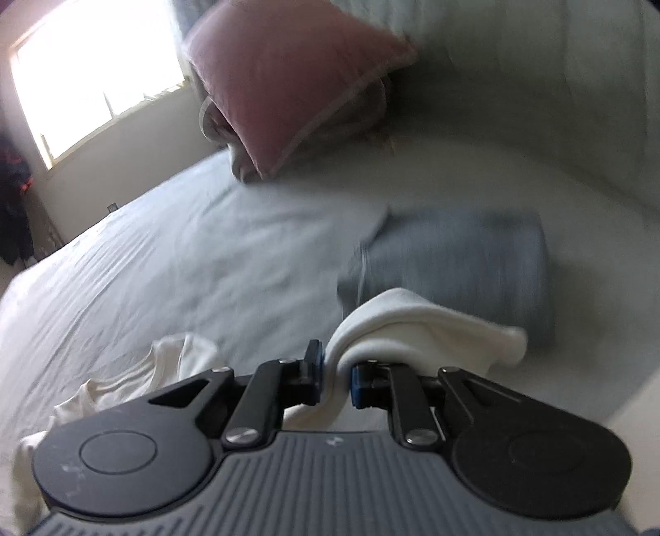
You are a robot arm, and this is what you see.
depth at the folded grey garment @ 453,256: 26.2 centimeters
depth at the spot at pixel 565,121: 33.6 centimeters
depth at the spot at pixel 142,327: 38.1 centimeters
